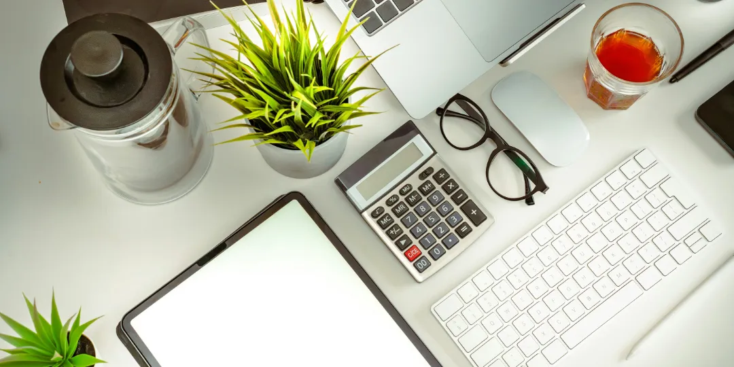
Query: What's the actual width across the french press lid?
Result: ~0.099 m
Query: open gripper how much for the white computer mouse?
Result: ~0.055 m
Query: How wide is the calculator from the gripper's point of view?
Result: ~0.099 m
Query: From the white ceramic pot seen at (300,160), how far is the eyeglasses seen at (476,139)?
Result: ~0.205 m
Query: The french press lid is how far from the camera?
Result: ~0.515 m
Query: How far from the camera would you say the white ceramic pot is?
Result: ~0.665 m
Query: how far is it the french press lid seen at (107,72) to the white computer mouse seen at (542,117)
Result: ~0.441 m
